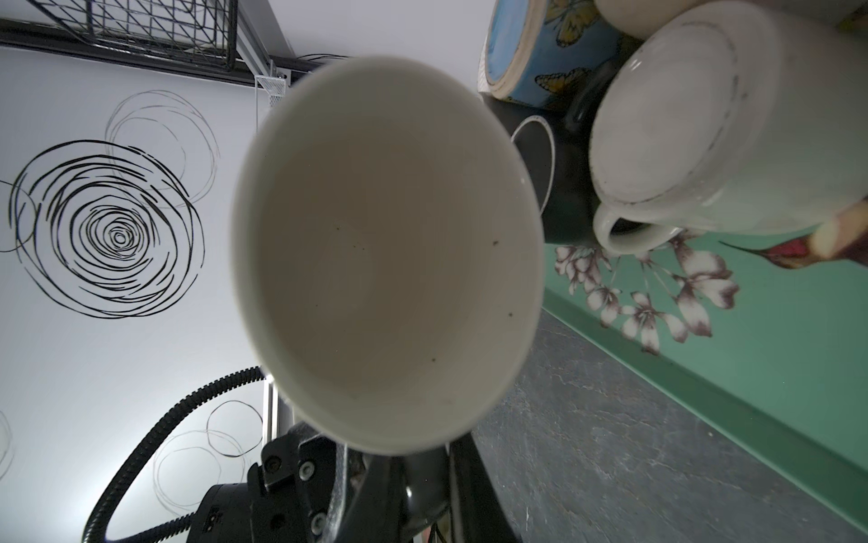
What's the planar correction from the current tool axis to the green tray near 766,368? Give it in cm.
17.4 cm right / 2.3 cm down
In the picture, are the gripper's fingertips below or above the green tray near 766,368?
below
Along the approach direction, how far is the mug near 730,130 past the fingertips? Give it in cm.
5.5 cm
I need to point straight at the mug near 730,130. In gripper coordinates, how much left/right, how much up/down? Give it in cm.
10.7 cm right / 8.1 cm up
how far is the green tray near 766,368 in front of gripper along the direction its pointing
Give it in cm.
5.7 cm
